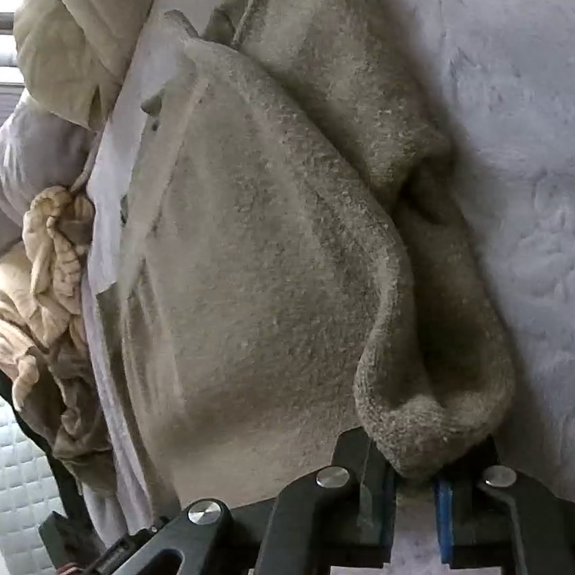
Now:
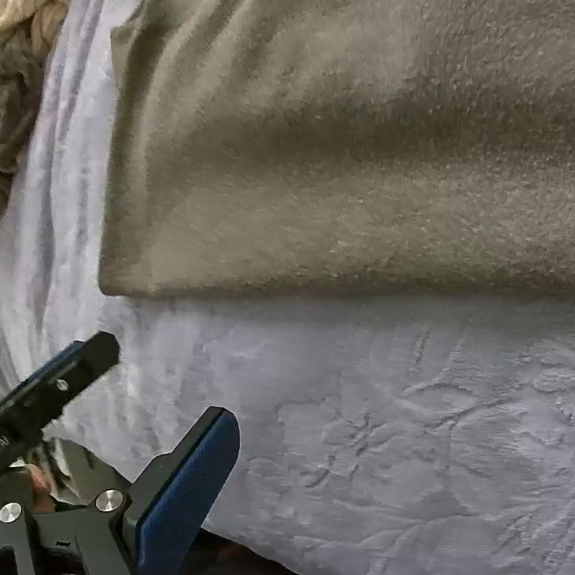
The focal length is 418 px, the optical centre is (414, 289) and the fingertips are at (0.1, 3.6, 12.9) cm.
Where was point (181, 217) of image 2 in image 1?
[178, 487]
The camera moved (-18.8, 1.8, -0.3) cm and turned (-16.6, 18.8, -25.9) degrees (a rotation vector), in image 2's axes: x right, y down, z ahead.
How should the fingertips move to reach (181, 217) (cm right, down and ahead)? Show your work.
Match in image 1: (178, 487)
Lens distortion: too large to triangulate
Estimated depth ≈ 22.1 cm
Right of the camera ≈ -14.0 cm
Down from the camera ≈ -4.3 cm
From the fingertips = (right, down, depth) − fingertips = (-14.0, -4.3, 22.1) − (0.1, 3.6, 12.9) = (-14.1, -7.9, 9.2) cm
Between the fingers? no
